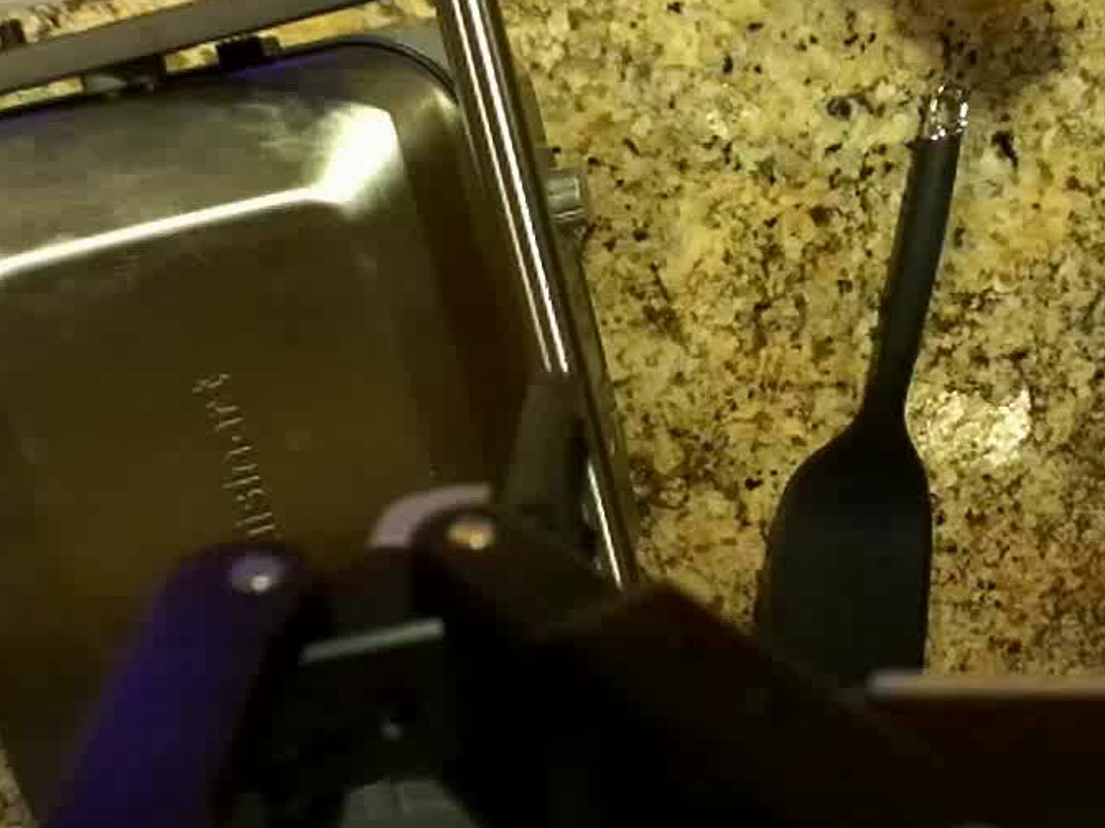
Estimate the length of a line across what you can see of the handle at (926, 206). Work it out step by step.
Actual size: about 17.7 cm
Opposite edges: (883, 416), (951, 85)
Size in pixels = sqrt((951 - 883)^2 + (416 - 85)^2) = 338 px
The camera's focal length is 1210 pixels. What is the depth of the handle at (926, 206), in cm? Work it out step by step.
Depth = focal length * actual size / size in pixels = 1210 * 17.7 / 338 = 63.4 cm
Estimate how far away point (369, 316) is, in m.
0.433
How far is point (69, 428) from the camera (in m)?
0.414
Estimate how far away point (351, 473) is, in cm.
44.1
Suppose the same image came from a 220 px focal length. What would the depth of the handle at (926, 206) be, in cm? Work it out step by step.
Depth = focal length * actual size / size in pixels = 220 * 17.7 / 338 = 11.5 cm
